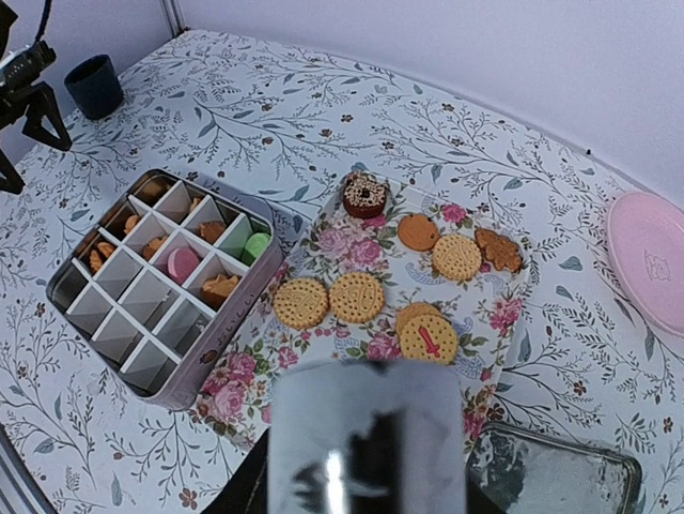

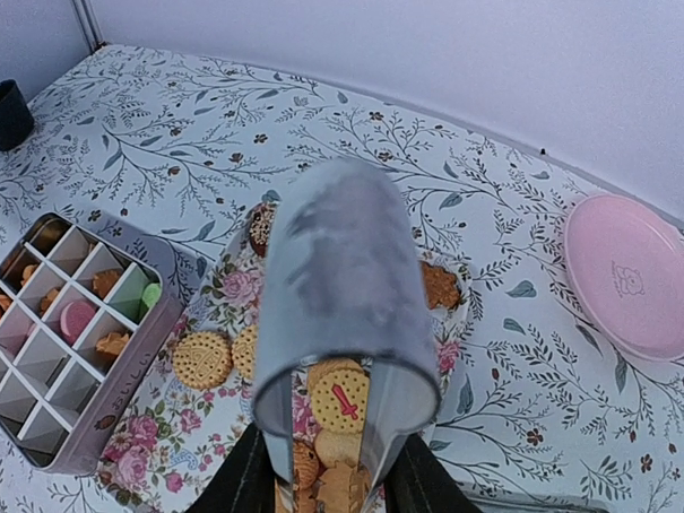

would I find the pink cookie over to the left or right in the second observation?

left

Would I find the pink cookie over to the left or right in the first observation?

left

